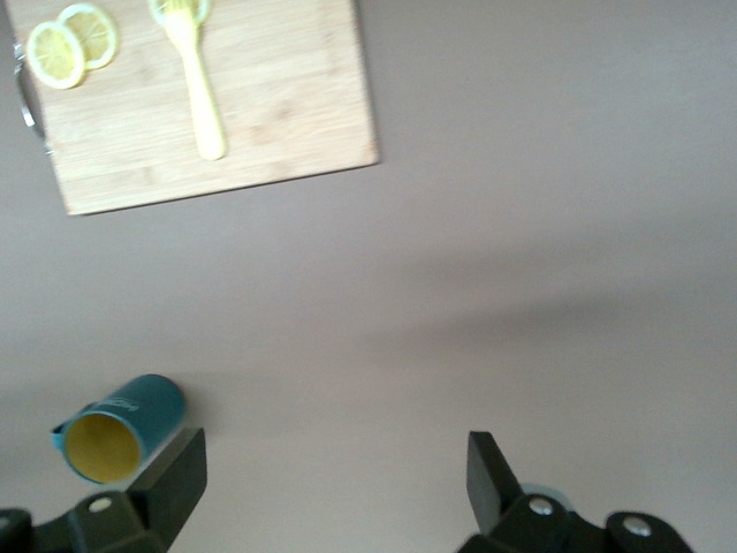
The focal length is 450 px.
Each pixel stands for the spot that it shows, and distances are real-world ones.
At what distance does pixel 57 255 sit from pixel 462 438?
0.498 meters

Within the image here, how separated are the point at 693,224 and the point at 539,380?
0.224 m

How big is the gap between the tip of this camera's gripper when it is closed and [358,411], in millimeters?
353

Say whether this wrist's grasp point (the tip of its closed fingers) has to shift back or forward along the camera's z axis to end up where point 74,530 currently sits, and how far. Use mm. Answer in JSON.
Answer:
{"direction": "back", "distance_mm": 66}

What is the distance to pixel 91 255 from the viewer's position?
48.8cm

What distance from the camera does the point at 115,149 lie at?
455mm

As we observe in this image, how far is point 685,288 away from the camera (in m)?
0.460

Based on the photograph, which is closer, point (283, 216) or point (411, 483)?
point (283, 216)

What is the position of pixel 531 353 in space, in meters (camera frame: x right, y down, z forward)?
(0.174, 0.081, 0.482)

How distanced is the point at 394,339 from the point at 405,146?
0.664 ft

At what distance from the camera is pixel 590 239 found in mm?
456

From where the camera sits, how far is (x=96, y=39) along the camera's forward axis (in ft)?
1.419

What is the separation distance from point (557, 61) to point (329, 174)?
0.246 meters

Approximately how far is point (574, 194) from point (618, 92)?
0.338ft

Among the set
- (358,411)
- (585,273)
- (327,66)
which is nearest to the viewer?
(327,66)

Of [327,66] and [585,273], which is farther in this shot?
[585,273]

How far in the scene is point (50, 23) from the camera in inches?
16.87

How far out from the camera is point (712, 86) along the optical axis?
1.386ft

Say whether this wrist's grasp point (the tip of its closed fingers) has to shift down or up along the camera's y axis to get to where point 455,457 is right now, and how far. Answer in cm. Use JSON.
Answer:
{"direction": "down", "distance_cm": 14.7}

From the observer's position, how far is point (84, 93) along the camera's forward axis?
445 mm

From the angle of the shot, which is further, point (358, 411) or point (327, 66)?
point (358, 411)

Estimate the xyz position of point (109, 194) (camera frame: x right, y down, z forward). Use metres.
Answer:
(-0.276, -0.089, 0.467)

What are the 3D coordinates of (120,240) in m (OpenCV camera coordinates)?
(-0.274, -0.042, 0.483)

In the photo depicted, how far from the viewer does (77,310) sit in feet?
1.648

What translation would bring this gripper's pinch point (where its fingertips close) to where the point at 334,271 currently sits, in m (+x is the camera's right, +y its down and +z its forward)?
(-0.028, -0.067, 0.312)

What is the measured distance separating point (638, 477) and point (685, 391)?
0.372 ft

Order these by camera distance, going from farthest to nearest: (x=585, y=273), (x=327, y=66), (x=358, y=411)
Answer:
(x=358, y=411) → (x=585, y=273) → (x=327, y=66)
